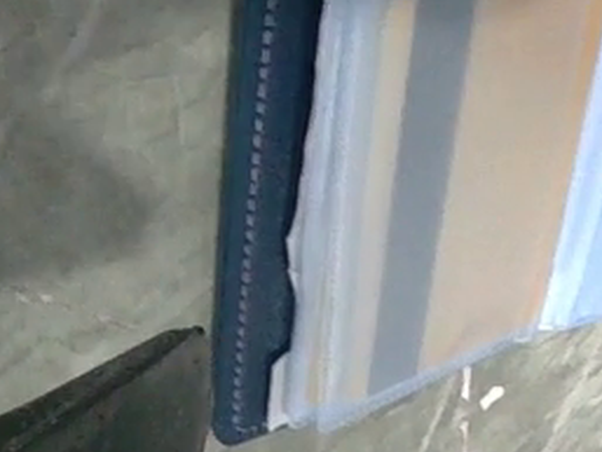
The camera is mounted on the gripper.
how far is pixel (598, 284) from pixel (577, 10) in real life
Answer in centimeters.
Just about 7.4 cm.
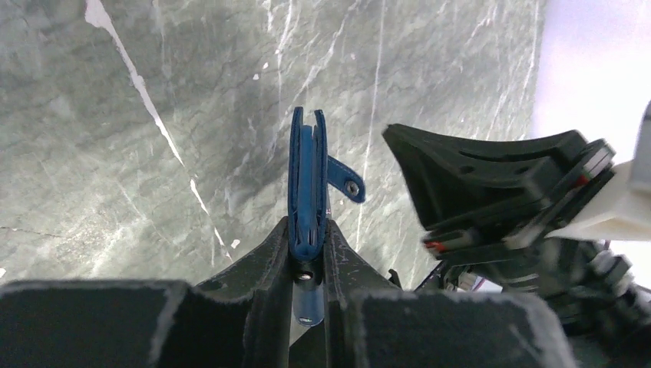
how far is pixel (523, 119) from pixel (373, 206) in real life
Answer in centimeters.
Just about 40.6 cm.
